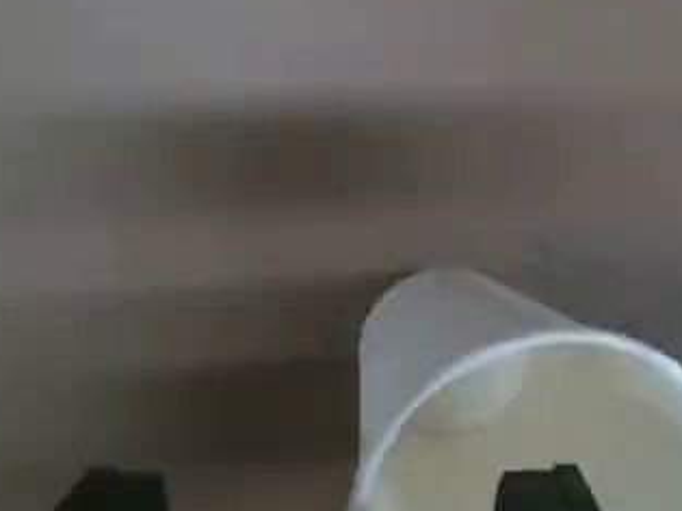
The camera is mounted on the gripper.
From the lens, the spot at pixel [94, 46] is about 231mm away.
The straight-line distance between the spot at pixel [189, 159] and the spot at pixel [33, 295] is 59mm.
The z-distance from the camera to the spot at pixel [490, 241] is 252mm.
In camera coordinates, the spot at pixel [33, 295] has a depth of 243mm.
Looking through the camera, the spot at pixel [189, 159] is about 239mm away.
From the viewpoint of this photo, the spot at pixel [267, 269] is 248mm away.
The range from the camera to the spot at pixel [386, 241] is 249mm.
The depth at the spot at pixel [176, 282] is 246mm.
